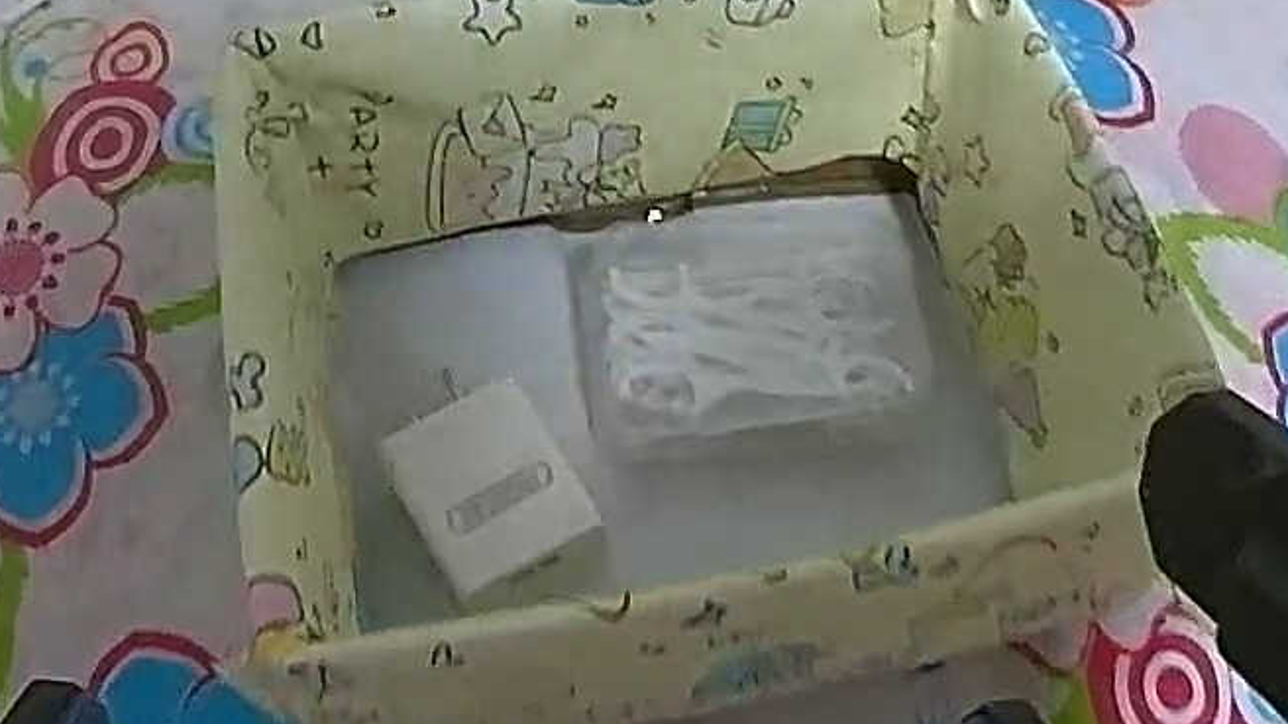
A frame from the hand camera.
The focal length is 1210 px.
Query: Does the white charger span more than 7 centimeters in width?
A: Yes
B: No
Result: B
Query: From the yellow cartoon-print box seen at (664, 656) to the white charger seen at (497, 497): what is the 3D move in camera-relative left/right, up/down and forward/back?
A: 3.2 centimeters left; 2.3 centimeters up; 6.4 centimeters forward
B: 3.2 centimeters left; 2.3 centimeters down; 6.4 centimeters forward
C: 3.2 centimeters right; 2.3 centimeters up; 6.4 centimeters forward
D: 3.2 centimeters right; 2.3 centimeters down; 6.4 centimeters forward
Result: A
